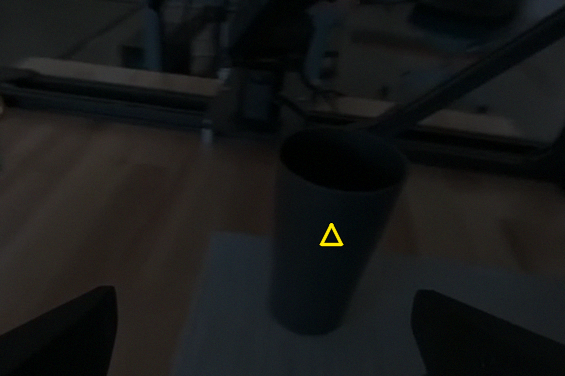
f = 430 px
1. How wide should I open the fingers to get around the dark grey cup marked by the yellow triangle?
That'd be about 62 millimeters.
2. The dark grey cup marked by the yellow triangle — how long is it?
I'd say 142 millimeters.
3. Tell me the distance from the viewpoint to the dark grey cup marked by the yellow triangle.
Looks like 244 millimeters.
